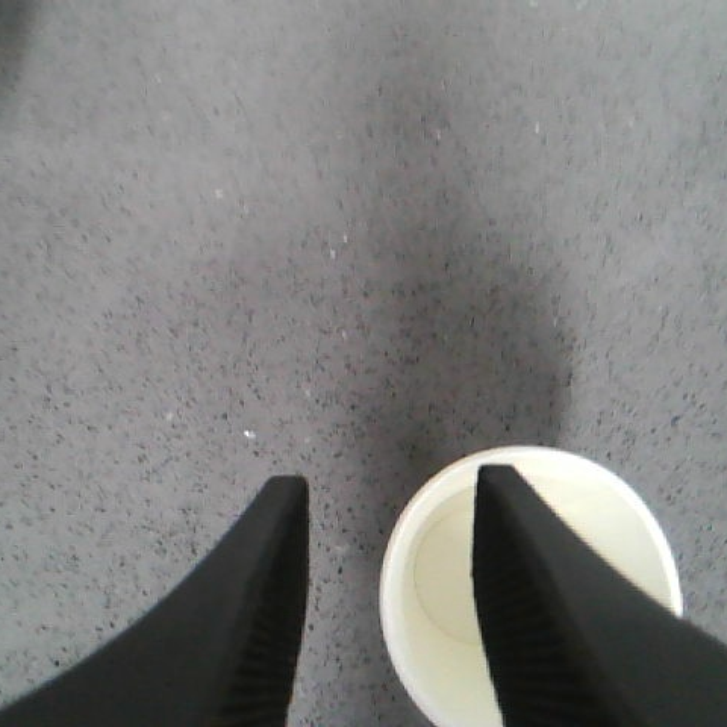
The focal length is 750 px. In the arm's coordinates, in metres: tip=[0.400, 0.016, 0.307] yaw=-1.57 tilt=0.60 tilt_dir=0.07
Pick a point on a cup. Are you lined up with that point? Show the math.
Cup: at (627, 533)
Where the gripper would land if lowered straight down: (396, 511)
Error right in the image ≈ 0.071 m
Error up in the image ≈ -0.007 m
Image right, in the arm's axes = (cos(yaw), sin(yaw)) = (cos(-1.57), sin(-1.57)) = (0.001, -1.000)
Image up, in the arm's axes = (-sin(yaw), cos(yaw)) = (1.000, 0.001)
Move = error right * image right + error up * image up = 0.071 * (0.001, -1.000) + (-0.007) * (1.000, 0.001) = (-0.007, -0.071) m
New position = tip + move = (0.400, 0.016) + (-0.007, -0.071) = (0.393, -0.055) m
Length of the move = sqrt((-0.007)^2 + (-0.071)^2) = 0.071 m
Lined up (within 0.02 m)? 0.071 >= 0.02, so no
